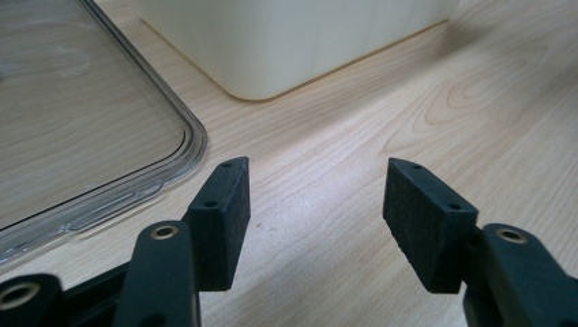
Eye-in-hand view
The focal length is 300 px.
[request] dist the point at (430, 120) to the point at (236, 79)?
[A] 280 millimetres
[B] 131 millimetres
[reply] [B] 131 millimetres
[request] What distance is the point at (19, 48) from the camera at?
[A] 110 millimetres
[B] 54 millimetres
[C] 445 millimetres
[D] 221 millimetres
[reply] [D] 221 millimetres
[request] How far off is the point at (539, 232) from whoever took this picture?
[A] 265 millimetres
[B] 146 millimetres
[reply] [B] 146 millimetres
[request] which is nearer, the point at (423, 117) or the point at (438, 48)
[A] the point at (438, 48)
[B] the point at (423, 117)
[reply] [B] the point at (423, 117)
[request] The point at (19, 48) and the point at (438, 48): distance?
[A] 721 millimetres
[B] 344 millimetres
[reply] [B] 344 millimetres
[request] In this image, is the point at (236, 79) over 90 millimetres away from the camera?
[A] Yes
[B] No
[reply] [A] Yes
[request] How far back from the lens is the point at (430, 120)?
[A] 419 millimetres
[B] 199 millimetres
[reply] [B] 199 millimetres
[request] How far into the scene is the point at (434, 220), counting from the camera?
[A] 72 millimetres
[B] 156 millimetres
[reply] [A] 72 millimetres
